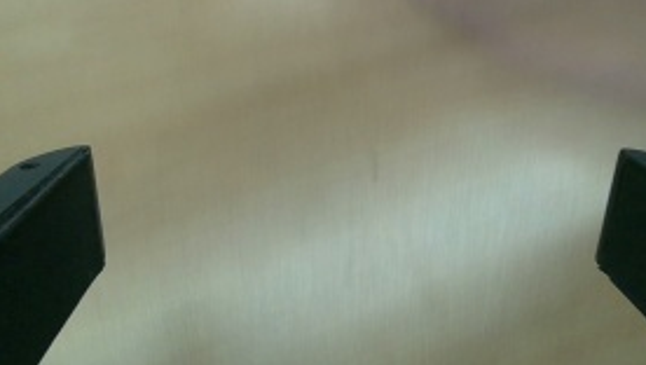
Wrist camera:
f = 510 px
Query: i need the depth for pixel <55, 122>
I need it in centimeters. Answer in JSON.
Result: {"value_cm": 15.1}
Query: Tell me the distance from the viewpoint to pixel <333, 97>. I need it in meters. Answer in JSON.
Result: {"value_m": 0.158}
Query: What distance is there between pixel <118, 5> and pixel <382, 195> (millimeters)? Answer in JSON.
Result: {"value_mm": 114}
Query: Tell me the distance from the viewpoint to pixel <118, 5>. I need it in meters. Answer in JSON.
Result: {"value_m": 0.172}
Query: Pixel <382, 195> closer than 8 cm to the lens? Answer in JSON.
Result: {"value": false}
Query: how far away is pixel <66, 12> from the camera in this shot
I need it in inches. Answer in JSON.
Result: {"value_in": 6.7}
